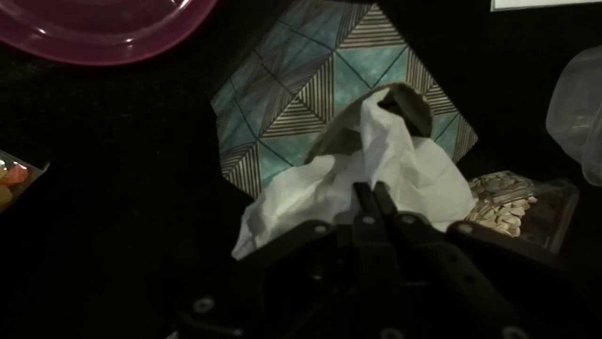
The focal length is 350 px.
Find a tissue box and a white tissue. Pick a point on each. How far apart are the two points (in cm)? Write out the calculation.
Tissue box: at (333, 51), depth ≈ 15.9 cm
White tissue: at (402, 160), depth ≈ 17.2 cm
Offset in the image plane ≈ 6.2 cm
Depth offset = 17.2 - 15.9 = 1.3 cm
Total distance = sqrt(offset in the image plane^2 + depth offset^2) = sqrt(6.2^2 + 1.3^2) = 6.3 cm
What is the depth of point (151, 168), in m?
0.285
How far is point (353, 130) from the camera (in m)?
0.180
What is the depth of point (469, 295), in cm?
8.1
